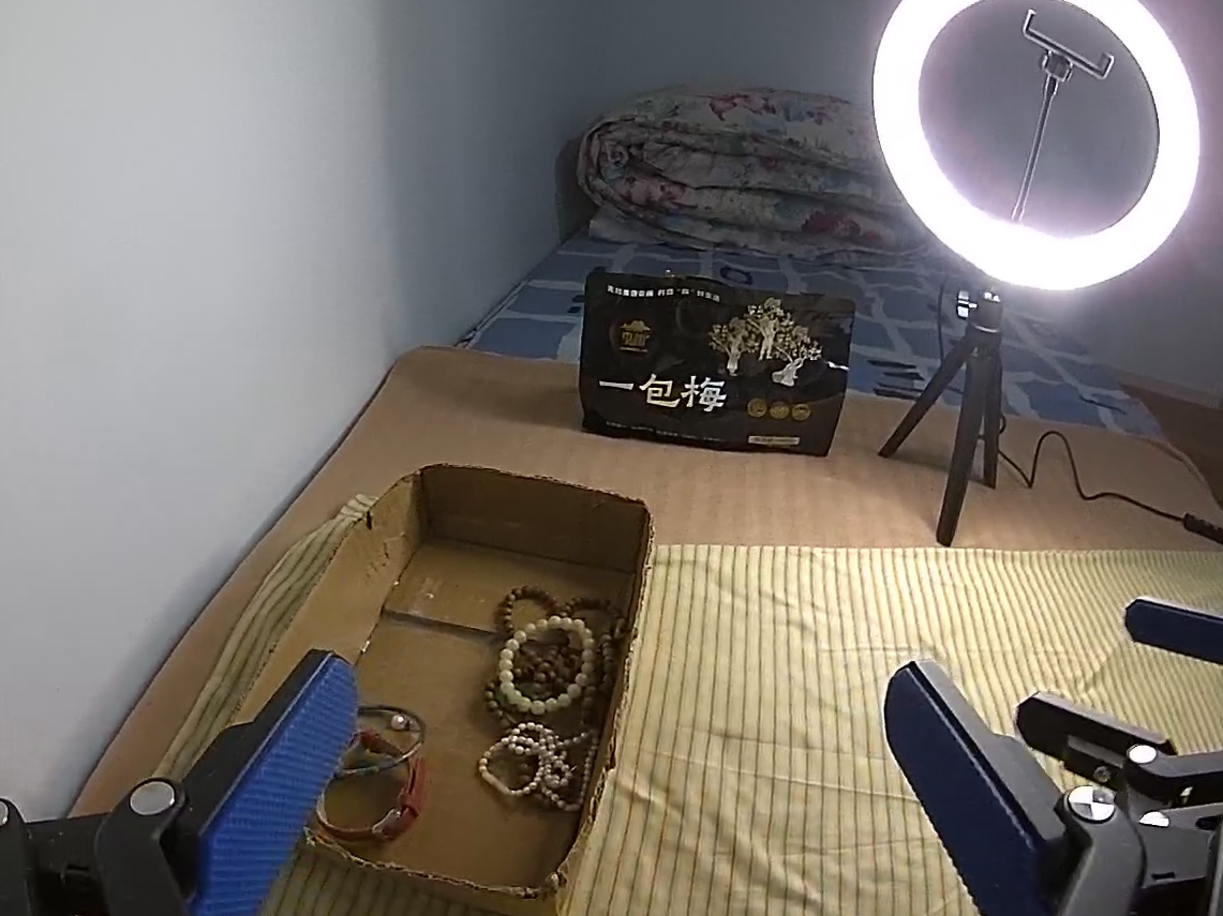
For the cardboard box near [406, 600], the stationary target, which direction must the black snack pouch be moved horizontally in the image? Left.
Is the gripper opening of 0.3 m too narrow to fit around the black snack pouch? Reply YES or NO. NO.
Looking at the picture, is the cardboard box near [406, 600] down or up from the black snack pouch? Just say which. Down.
